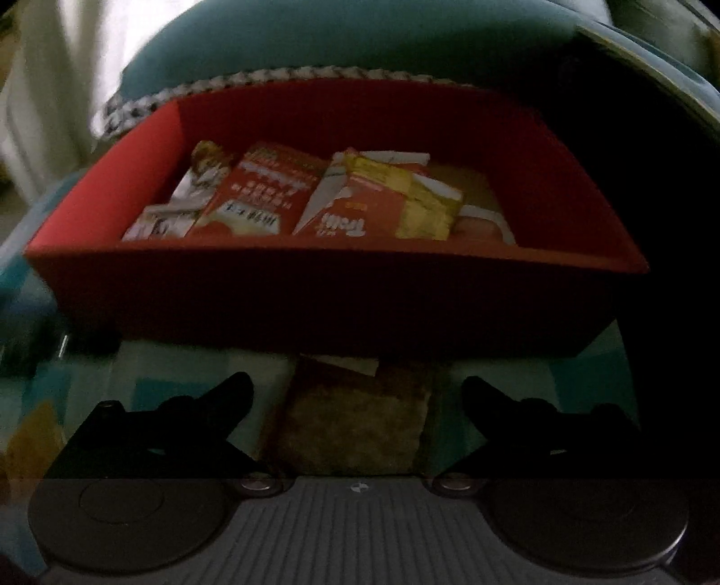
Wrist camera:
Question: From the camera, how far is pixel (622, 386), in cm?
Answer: The camera is 15.6 centimetres from pixel (622, 386).

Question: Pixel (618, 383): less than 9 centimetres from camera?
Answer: nope

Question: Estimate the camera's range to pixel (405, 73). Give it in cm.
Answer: Roughly 20.1 centimetres.

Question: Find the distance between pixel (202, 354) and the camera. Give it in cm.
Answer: That's 16.3 centimetres.

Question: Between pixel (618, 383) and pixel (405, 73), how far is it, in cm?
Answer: They're about 25.5 centimetres apart.

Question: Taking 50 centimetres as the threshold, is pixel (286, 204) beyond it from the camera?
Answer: nope

